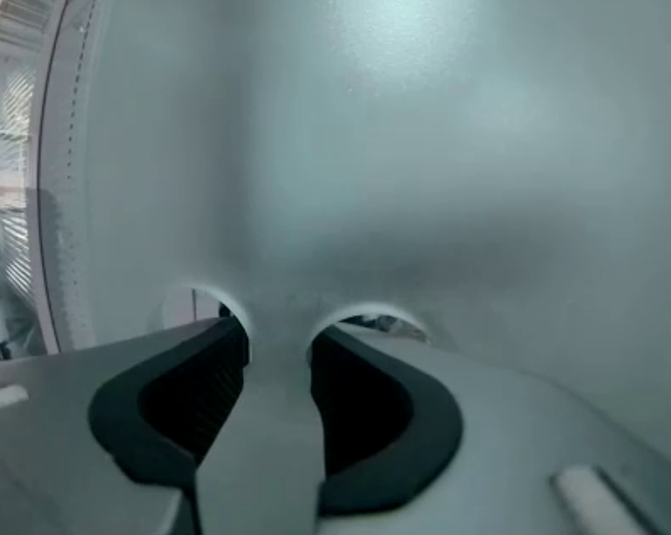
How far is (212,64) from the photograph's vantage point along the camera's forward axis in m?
0.151

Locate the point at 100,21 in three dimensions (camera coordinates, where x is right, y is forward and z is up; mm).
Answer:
(-319, 144, 326)

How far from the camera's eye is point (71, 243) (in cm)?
25.6

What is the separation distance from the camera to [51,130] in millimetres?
208

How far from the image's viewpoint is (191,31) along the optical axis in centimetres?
14.0

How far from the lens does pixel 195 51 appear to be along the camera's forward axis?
0.147 m

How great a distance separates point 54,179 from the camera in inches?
9.32

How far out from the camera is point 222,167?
179 mm

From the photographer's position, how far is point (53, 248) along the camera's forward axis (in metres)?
0.279

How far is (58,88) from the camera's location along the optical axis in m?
0.182
